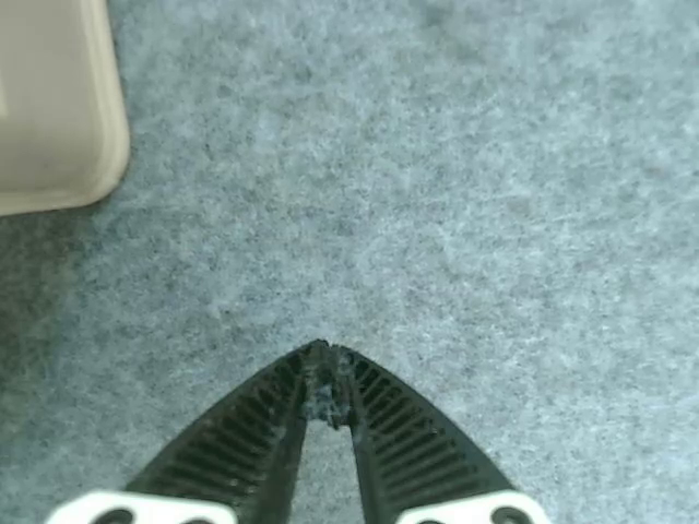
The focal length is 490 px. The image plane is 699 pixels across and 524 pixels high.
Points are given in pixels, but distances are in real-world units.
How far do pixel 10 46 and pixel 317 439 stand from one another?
122 mm

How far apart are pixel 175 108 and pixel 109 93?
0.056ft

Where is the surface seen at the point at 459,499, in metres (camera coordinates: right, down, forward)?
(0.016, 0.039, 0.081)

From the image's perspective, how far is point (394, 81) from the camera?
0.435 feet

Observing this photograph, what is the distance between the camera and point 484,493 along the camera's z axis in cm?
8.2

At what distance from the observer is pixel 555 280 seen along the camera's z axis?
5.34 inches

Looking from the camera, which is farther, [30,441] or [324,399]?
[30,441]

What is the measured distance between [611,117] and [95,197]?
0.142 metres

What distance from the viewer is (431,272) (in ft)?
0.451

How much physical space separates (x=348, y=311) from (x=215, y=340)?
4.0cm

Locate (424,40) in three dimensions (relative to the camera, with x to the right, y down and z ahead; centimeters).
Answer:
(1.6, -5.9, 13.1)

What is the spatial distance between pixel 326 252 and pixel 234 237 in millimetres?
27

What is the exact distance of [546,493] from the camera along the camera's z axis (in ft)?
0.471

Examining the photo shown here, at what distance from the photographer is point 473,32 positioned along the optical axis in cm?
13.0

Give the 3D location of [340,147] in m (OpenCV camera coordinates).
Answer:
(-0.006, -0.032, 0.136)

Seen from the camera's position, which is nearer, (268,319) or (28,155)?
(28,155)

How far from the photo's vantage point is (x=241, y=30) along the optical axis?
0.134 m

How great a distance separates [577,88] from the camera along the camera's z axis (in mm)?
130

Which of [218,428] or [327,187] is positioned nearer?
[218,428]

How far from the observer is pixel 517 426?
0.142 metres

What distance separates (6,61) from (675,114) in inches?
6.14
